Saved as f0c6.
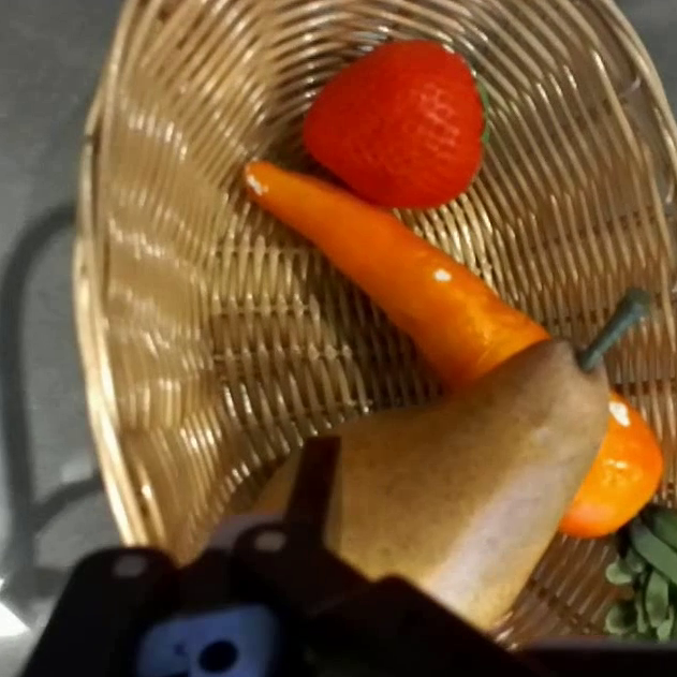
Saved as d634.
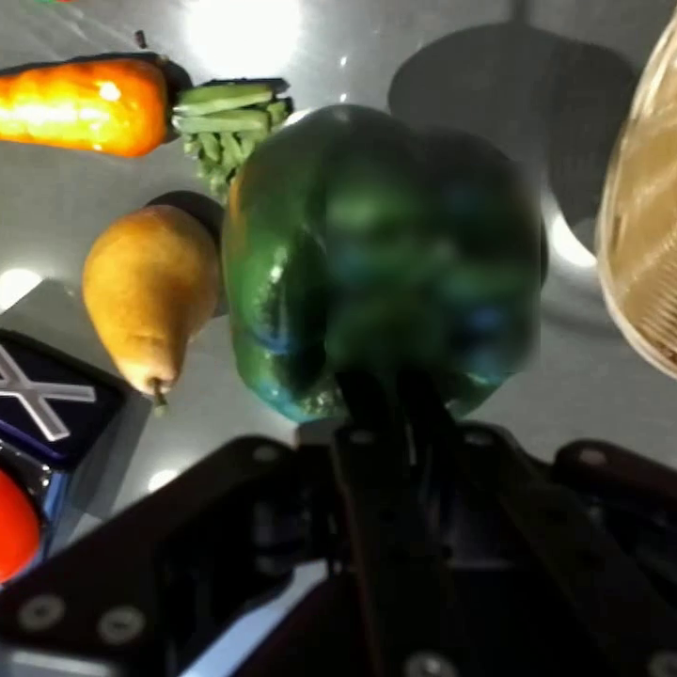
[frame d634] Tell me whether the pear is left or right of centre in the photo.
left
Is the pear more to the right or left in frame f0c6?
right
